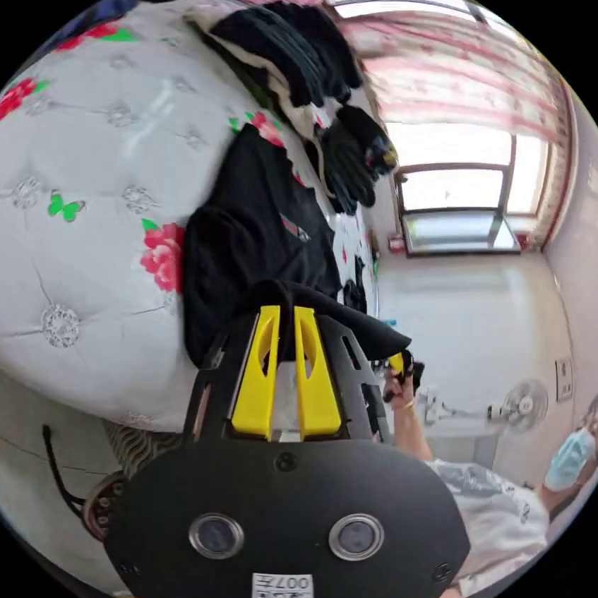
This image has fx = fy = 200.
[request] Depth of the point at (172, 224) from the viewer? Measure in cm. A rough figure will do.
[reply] Maybe 17 cm.
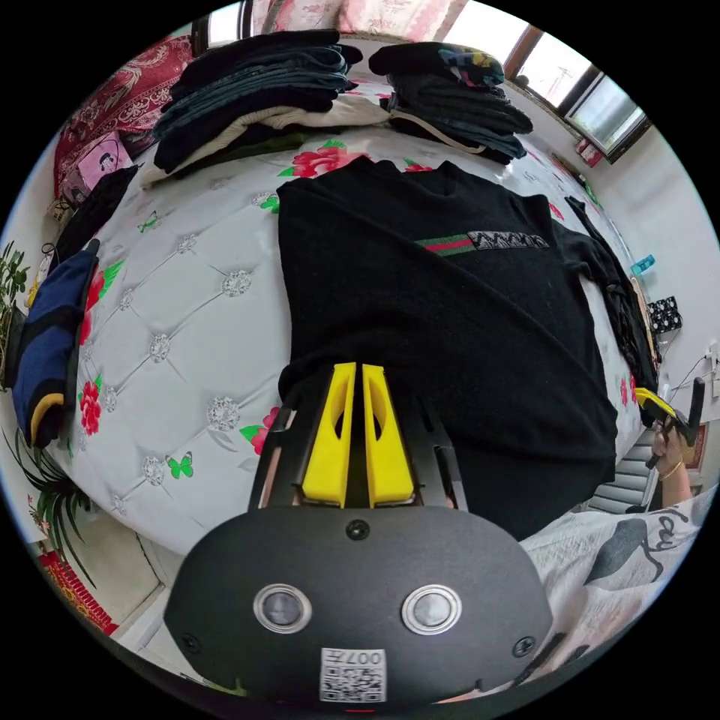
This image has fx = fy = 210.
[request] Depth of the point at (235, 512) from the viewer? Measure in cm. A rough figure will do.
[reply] Maybe 13 cm.
